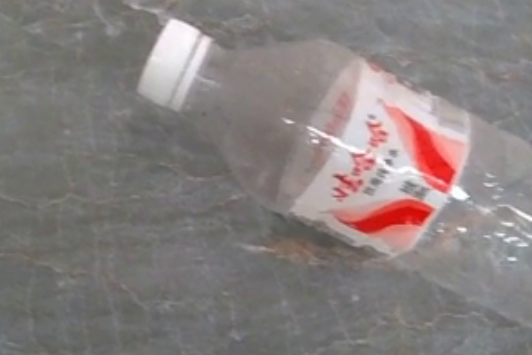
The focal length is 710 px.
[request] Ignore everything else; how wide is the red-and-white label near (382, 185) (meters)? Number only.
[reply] 0.057
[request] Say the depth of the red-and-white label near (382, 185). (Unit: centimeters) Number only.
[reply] 25.5
